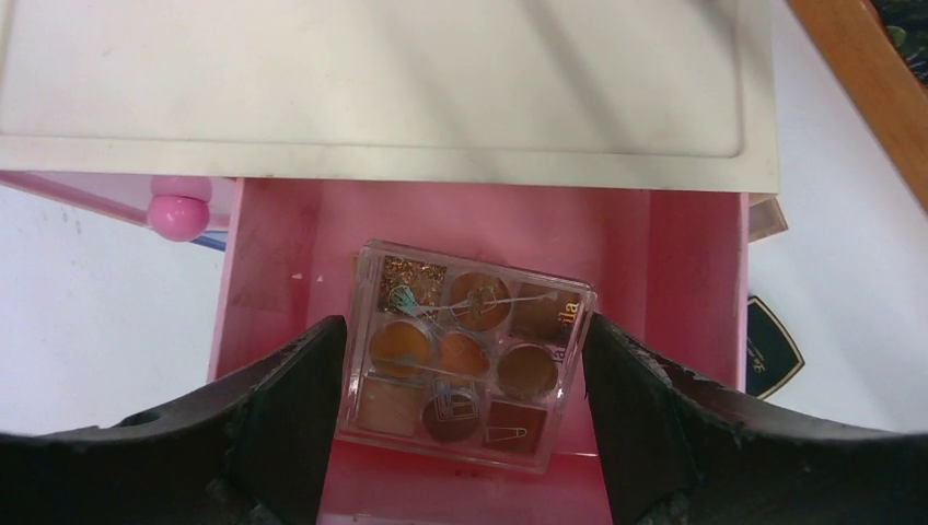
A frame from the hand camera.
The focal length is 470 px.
> Is the separation between the pink drawer knob and the tool tip below 0.04 m?
no
> The glitter eyeshadow palette, left or right of the fingertips, and how much?
0.001 m right
> what depth is the glitter eyeshadow palette at
0.170 m
